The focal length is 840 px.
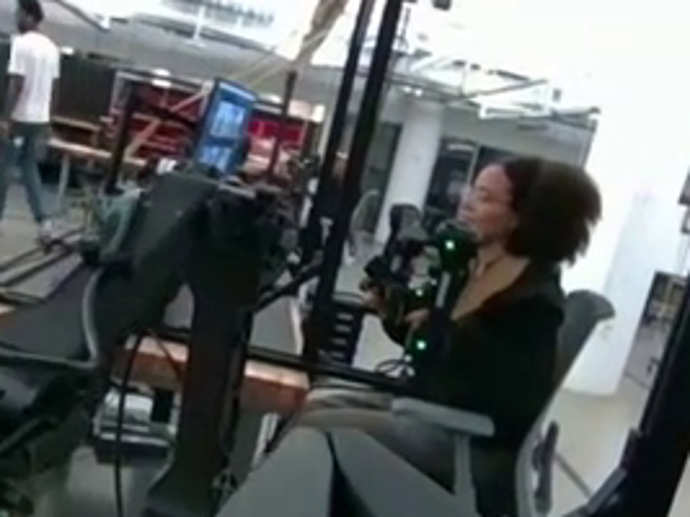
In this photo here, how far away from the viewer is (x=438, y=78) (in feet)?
17.793

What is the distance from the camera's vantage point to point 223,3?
5283mm

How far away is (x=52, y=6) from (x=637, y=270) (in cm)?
400.2

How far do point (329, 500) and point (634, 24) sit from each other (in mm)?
5556

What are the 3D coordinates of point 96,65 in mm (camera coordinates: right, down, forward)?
(-1602, -1234, 5354)

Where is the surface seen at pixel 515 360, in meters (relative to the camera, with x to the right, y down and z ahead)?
(0.387, 0.237, 1.957)

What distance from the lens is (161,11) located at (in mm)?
5288

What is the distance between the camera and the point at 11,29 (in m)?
5.362

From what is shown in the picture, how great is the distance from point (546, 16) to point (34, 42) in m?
3.151

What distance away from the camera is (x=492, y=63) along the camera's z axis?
538.0 centimetres

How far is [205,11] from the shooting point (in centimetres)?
529.3

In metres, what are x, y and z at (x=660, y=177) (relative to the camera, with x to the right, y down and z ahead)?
(1.842, -0.468, 5.178)

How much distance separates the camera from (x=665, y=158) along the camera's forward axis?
5162mm

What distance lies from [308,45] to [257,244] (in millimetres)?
4761

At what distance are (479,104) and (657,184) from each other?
1.176m

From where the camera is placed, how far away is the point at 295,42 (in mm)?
5360

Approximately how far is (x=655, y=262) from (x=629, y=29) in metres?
1.381

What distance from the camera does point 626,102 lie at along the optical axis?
521.5 centimetres
